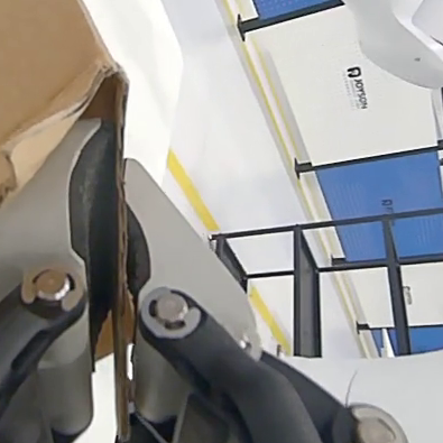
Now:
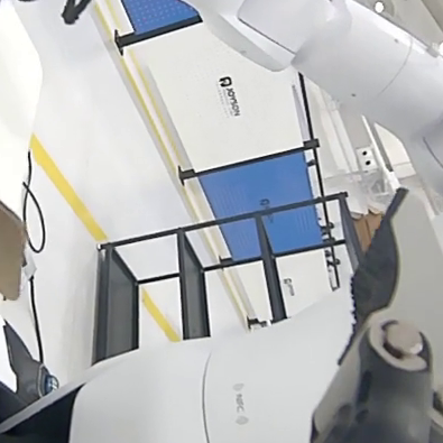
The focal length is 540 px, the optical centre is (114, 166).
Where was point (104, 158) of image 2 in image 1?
[219, 147]
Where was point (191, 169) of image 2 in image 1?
[308, 162]
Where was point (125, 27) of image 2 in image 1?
[248, 12]
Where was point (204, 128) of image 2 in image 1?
[325, 119]
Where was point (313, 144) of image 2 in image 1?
out of view
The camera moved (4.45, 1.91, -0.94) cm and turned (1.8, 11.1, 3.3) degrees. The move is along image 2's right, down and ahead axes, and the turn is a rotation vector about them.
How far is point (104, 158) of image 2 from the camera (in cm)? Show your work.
Match in image 1: (219, 147)
Lens distortion: small
With the camera's turn undone = (219, 147) rotated by (-1.8, -11.1, -3.3) degrees = (112, 161)
Parallax in x = 112 - 104 = 8 px, too small to triangulate
Depth by eye: about 281.1 cm
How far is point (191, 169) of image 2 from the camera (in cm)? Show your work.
Match in image 1: (308, 162)
Lens distortion: small
With the camera's turn undone = (308, 162) rotated by (-1.8, -11.1, -3.3) degrees = (196, 171)
Parallax in x = 196 - 191 = 5 px, too small to triangulate
Depth by eye: about 411.2 cm
